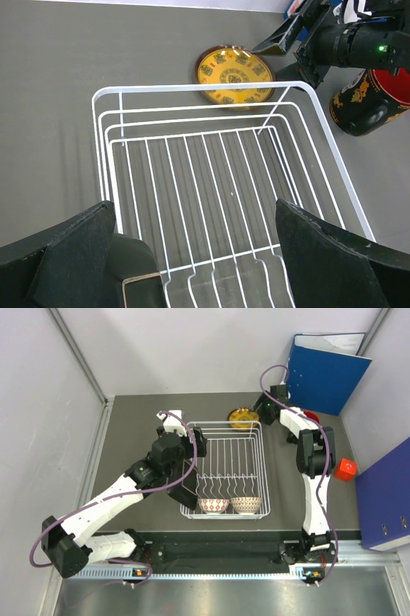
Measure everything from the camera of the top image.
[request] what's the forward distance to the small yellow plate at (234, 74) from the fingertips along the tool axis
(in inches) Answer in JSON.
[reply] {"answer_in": 15.7}
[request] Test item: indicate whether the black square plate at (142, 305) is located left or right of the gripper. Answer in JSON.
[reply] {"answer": "left"}
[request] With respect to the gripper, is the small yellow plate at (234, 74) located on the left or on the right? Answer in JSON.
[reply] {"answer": "right"}
